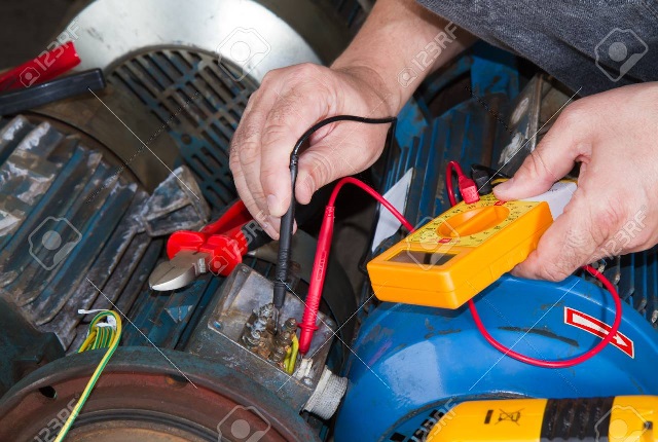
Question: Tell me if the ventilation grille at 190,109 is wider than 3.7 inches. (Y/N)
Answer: Y

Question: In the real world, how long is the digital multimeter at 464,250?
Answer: 5.1 inches

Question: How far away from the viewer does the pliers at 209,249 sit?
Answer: 29.6 inches

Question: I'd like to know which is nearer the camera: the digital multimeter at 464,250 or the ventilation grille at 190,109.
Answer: the digital multimeter

